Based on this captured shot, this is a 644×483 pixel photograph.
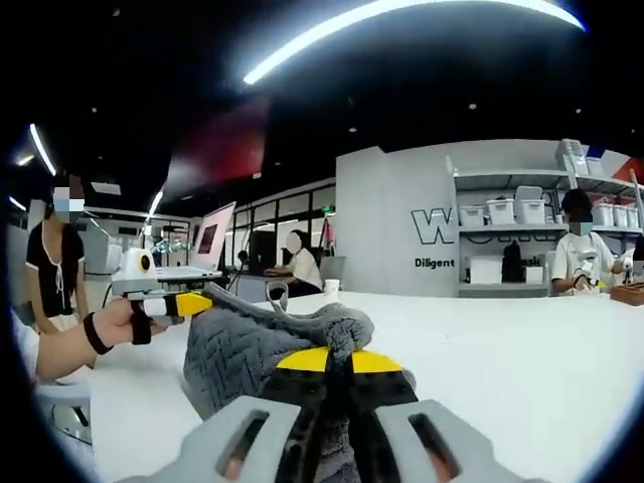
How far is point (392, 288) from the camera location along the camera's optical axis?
2487mm

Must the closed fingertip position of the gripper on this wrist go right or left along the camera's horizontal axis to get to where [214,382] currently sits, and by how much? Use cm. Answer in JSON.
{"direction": "left", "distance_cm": 11.9}

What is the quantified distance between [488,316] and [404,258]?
6.909ft

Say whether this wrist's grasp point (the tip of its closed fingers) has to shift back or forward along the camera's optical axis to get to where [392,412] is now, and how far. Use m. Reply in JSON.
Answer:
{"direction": "back", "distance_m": 0.074}

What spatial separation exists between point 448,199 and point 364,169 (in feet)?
3.891

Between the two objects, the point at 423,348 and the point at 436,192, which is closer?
the point at 423,348

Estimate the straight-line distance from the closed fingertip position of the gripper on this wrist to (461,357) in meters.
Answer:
0.251

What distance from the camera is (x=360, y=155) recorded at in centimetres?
275.7

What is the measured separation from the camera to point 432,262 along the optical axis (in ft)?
7.364

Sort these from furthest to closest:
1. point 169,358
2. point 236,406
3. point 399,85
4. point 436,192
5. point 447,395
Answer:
point 436,192, point 399,85, point 169,358, point 447,395, point 236,406

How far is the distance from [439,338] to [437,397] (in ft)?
0.579

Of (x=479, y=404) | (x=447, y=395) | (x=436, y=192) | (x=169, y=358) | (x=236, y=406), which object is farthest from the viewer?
(x=436, y=192)

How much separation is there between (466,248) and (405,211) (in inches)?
36.60

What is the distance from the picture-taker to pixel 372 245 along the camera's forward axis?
265.5 centimetres

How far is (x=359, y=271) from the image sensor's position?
2.714 metres

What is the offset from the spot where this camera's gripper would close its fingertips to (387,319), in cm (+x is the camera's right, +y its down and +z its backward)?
(12.2, 10.9, -35.5)

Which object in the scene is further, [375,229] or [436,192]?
[375,229]

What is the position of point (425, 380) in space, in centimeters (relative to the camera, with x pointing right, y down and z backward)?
(11.9, 16.7, -21.9)

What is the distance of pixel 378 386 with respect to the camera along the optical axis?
0.073 metres

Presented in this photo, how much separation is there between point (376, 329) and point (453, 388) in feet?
0.787

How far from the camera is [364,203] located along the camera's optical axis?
2.720 metres

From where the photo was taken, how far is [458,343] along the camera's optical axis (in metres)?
0.302

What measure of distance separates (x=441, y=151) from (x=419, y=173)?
0.426 metres

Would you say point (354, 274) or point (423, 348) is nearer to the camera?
point (423, 348)

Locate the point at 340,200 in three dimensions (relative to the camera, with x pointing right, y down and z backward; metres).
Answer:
(0.111, -0.698, -2.881)

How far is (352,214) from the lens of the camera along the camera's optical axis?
2794 mm

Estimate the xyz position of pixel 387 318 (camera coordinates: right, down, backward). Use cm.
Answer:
(13.4, 16.3, -48.8)
